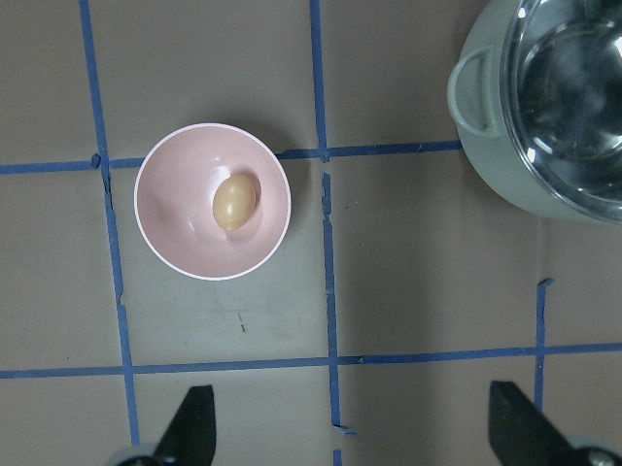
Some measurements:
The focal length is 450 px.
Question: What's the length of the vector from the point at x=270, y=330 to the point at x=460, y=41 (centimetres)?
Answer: 37.7 centimetres

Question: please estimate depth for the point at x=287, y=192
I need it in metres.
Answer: 0.425 metres

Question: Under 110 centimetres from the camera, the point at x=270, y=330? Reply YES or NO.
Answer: YES

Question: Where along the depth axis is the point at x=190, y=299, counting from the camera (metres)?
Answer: 0.514 metres

